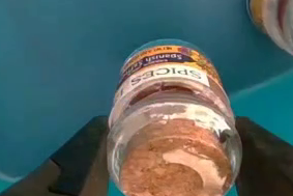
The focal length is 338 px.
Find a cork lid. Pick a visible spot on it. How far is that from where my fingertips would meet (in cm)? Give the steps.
Where the fingertips would meet: at (174, 129), depth ≈ 10.9 cm
Cork lid: at (171, 147), depth ≈ 8.4 cm
Ahead = object depth − fingertip depth = 8.4 − 10.9 = -2.5 cm
Right of the fingertips ≈ -0.3 cm
Down from the fingertips ≈ 0.0 cm
Straight-line distance = √(ahead² + right² + down²) = √((-2.5)² + (-0.3)² + 0.0²) = 2.5 cm
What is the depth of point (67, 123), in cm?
19.0
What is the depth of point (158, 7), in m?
0.166
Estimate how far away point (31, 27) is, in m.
0.172
